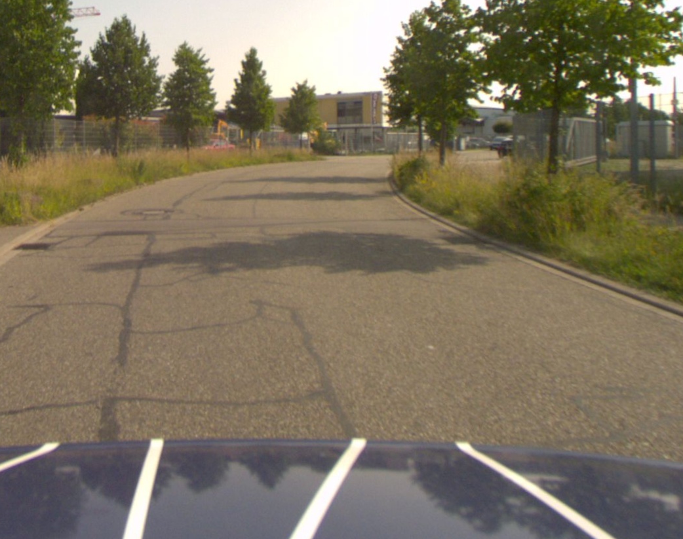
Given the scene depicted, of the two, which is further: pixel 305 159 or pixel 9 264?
pixel 305 159

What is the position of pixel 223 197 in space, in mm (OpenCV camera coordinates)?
(-3079, -1799, 15660)

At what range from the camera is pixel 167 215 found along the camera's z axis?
12107 millimetres

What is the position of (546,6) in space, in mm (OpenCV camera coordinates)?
(3160, -4210, 10278)

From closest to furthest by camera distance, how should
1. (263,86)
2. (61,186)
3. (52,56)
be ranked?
(52,56) → (61,186) → (263,86)

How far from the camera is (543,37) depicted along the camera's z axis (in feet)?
31.7

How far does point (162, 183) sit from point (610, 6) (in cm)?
1394

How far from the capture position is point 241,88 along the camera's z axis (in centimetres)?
3279

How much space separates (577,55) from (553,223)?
2371 millimetres

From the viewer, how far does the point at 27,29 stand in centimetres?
1088

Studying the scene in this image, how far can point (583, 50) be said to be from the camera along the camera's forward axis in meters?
9.41

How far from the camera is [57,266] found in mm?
7268

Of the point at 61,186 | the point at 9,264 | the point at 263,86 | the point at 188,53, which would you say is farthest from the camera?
the point at 263,86

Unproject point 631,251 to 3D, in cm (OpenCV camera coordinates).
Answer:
(326, -33, 863)

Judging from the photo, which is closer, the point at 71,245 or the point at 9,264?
the point at 9,264

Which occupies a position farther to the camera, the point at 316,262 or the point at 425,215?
the point at 425,215

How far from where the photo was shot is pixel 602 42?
28.2 feet

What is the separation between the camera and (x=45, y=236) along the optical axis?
926 centimetres

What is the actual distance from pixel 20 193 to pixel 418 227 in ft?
25.5

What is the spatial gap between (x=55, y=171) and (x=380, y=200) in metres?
8.44

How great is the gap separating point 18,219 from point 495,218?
764 cm

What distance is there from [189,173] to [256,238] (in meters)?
14.5

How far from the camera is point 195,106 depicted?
25.1 meters
